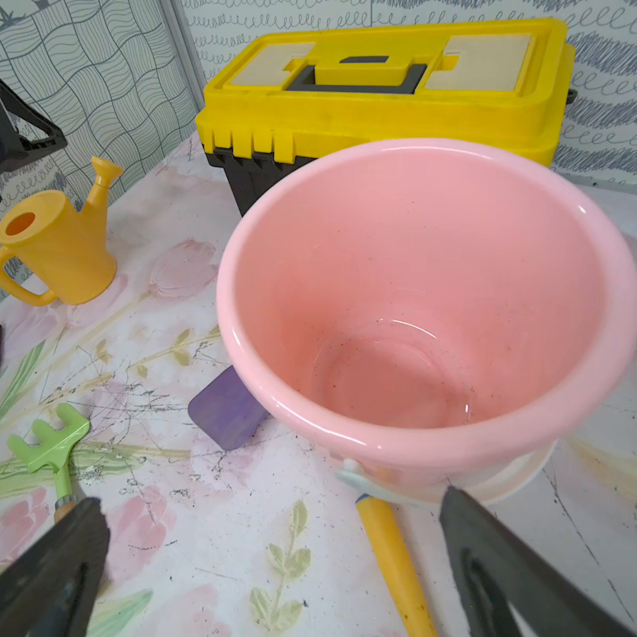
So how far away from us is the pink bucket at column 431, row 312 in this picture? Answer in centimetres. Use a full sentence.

The camera is separated from the pink bucket at column 431, row 312 by 33.8 cm.

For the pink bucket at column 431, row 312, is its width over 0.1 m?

Yes

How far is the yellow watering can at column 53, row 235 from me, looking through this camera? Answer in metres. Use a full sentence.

The yellow watering can at column 53, row 235 appears at a camera distance of 0.445 m.

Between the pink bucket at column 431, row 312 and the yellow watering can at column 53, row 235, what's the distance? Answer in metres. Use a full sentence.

The yellow watering can at column 53, row 235 lies at a distance from the pink bucket at column 431, row 312 of about 0.446 m.

